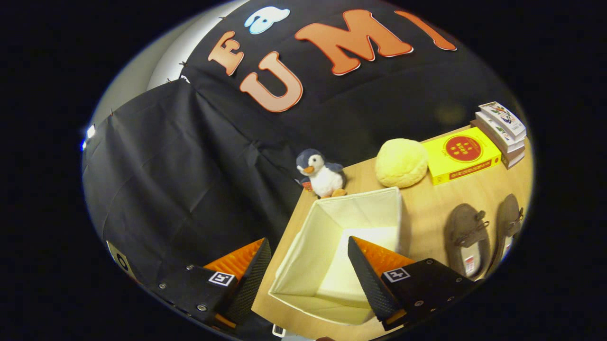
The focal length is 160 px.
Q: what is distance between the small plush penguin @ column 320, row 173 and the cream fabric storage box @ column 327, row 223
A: 222 mm
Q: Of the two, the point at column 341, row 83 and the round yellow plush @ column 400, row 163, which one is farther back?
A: the point at column 341, row 83
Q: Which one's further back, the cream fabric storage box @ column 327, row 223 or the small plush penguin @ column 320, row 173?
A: the small plush penguin
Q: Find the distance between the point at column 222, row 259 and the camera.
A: 90 mm
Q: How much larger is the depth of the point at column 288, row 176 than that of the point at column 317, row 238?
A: 686 mm
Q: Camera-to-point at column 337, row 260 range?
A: 340 mm
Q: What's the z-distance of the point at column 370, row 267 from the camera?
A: 83 mm
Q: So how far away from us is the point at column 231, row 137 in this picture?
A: 819 mm
